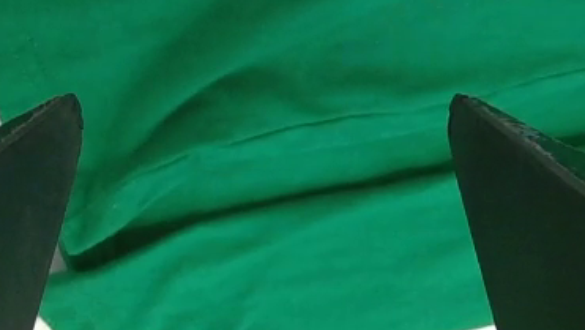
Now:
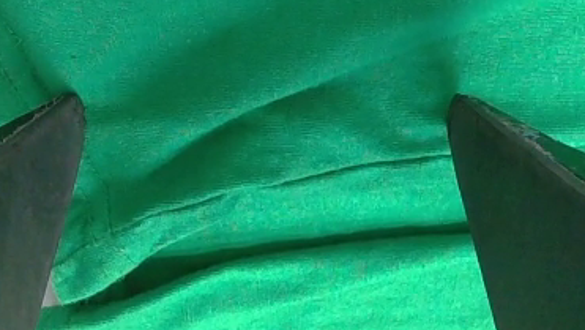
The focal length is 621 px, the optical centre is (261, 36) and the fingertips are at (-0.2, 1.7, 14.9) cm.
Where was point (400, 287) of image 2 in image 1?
[340, 239]
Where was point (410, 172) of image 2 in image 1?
[328, 132]
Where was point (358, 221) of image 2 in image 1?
[297, 178]
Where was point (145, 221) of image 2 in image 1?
[130, 181]
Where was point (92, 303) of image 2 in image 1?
[92, 263]
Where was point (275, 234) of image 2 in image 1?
[232, 189]
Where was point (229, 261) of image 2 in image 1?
[197, 221]
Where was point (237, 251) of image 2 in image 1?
[202, 212]
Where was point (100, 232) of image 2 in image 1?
[97, 194]
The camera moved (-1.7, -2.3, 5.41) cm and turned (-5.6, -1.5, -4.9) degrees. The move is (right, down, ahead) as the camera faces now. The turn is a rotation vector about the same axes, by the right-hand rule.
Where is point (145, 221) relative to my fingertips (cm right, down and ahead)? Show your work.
Match in image 1: (130, 181)
Lens distortion: small
Corrected for the turn = (130, 181) rotated by (5.6, 1.5, 4.9) degrees = (140, 107)
Shift in y = 107 - 221 = -114 px
Pixels from centre = 107 - 36 = 71 px
Depth = (focal length * move down - pixels from centre * move ahead) / shift = (621 * (-2.3) - 71 * 5.41) / (-114) = (-1428.3 - 384.11) / (-114) = -1812.41 / (-114) = 15.9 cm
Right of the camera = (x - centre x) * depth / focal length = (145 - 261) * 15.9 / 621 = -3.0 cm
Down from the camera = (y - centre y) * depth / focal length = (221 - 36) * 15.9 / 621 = 4.7 cm
From the fingertips = (right, down, depth) - fingertips = (-3.0, 4.7, 15.9) - (-0.2, 1.7, 14.9) = (-2.8, 3.0, 1.0) cm
Would the fingertips close on that exact spot? no
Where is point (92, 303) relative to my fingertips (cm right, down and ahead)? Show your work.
Match in image 1: (92, 263)
Lens distortion: small
Corrected for the turn = (92, 263) rotated by (5.6, 1.5, 4.9) degrees = (98, 181)
Shift in y = 181 - 303 = -122 px
Pixels from centre = 181 - 36 = 145 px
Depth = (focal length * move down - pixels from centre * move ahead) / shift = (621 * (-2.3) - 145 * 5.41) / (-122) = (-1428.3 - 784.45) / (-122) = -2212.75 / (-122) = 18.1 cm
Right of the camera = (x - centre x) * depth / focal length = (92 - 261) * 18.1 / 621 = -4.9 cm
Down from the camera = (y - centre y) * depth / focal length = (303 - 36) * 18.1 / 621 = 7.8 cm
From the fingertips = (right, down, depth) - fingertips = (-4.9, 7.8, 18.1) - (-0.2, 1.7, 14.9) = (-4.7, 6.1, 3.2) cm
Would the fingertips close on that exact spot? no
